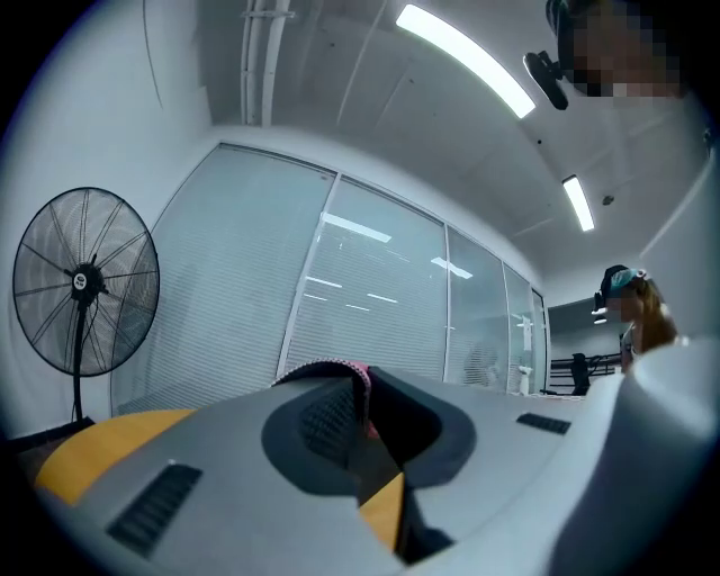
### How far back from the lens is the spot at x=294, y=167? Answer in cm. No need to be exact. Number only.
102

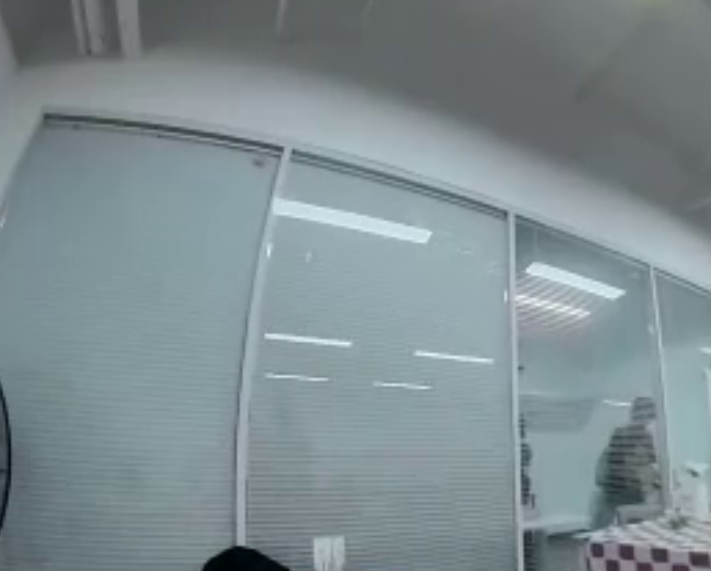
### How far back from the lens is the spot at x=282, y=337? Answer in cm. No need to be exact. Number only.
155

